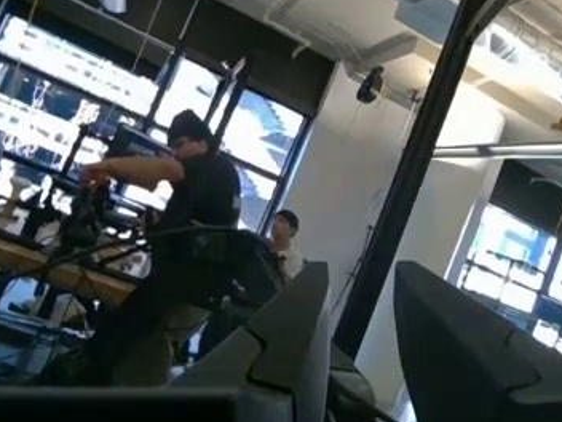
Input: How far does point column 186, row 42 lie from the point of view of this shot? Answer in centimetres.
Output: Estimated at 471.4 cm.
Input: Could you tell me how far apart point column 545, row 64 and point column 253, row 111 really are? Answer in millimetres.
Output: Looks like 2631 mm.
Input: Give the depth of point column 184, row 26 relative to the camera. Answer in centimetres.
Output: About 469.3 cm from the camera.
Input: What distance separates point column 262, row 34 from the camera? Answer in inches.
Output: Close to 191.4 in.
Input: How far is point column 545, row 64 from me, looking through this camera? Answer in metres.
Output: Looks like 3.102 m.
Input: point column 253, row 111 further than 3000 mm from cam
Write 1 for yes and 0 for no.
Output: 1
